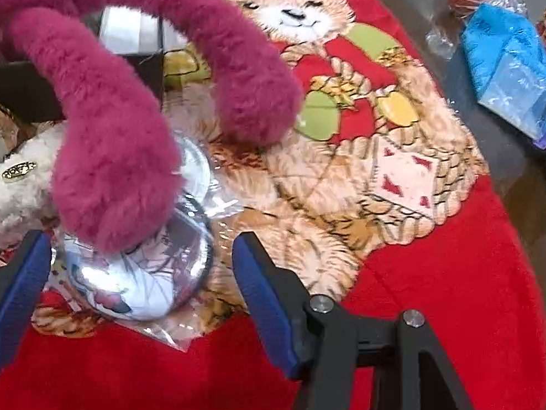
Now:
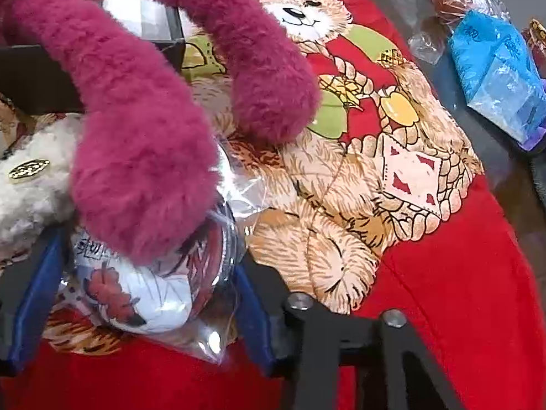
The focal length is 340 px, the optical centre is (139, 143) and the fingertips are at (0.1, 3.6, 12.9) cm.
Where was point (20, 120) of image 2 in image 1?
[20, 128]
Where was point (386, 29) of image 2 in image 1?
[390, 26]
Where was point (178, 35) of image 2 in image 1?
[159, 46]
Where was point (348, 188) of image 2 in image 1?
[332, 190]
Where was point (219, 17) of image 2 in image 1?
[198, 26]
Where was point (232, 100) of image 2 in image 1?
[216, 105]
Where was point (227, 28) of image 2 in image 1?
[206, 37]
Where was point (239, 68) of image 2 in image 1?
[218, 74]
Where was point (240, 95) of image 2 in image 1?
[220, 101]
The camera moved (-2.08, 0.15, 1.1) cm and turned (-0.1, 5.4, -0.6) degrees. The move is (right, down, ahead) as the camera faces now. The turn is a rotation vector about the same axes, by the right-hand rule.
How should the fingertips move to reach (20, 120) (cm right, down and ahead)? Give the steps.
Match in image 1: (20, 128)
Lens distortion: small
With the camera's turn undone = (20, 128) rotated by (0.1, -5.4, 0.6) degrees = (-17, 125)
Parallax in x = -17 − 20 = -37 px
Pixels from centre = -17 − 139 = -156 px
Depth = (focal length × move right − pixels from centre × move ahead) / parallax = (340 × (-2.08) − (-156) × 1.1) / (-37) = (-707.2 − (-171.6)) / (-37) = -535.6 / (-37) = 14.5 cm
Right of the camera ≈ -5.3 cm
Down from the camera ≈ -1.0 cm
From the fingertips = (right, down, depth) − fingertips = (-5.3, -1.0, 14.5) − (0.1, 3.6, 12.9) = (-5.4, -4.6, 1.6) cm
If I closed now, would that point be between the fingertips? no
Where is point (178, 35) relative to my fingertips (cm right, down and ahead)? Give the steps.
Match in image 1: (159, 46)
Lens distortion: small
With the camera's turn undone = (159, 46) rotated by (0.1, -5.4, 0.6) degrees = (128, 46)
Parallax in x = 128 − 178 = -50 px
Pixels from centre = 128 − 139 = -11 px
Depth = (focal length × move right − pixels from centre × move ahead) / parallax = (340 × (-2.08) − (-11) × 1.1) / (-50) = (-707.2 − (-12.1)) / (-50) = -695.1 / (-50) = 13.9 cm
Right of the camera ≈ 1.6 cm
Down from the camera ≈ -4.6 cm
From the fingertips = (right, down, depth) − fingertips = (1.6, -4.6, 13.9) − (0.1, 3.6, 12.9) = (1.5, -8.2, 1.0) cm
If I closed now, would that point be between the fingertips? no
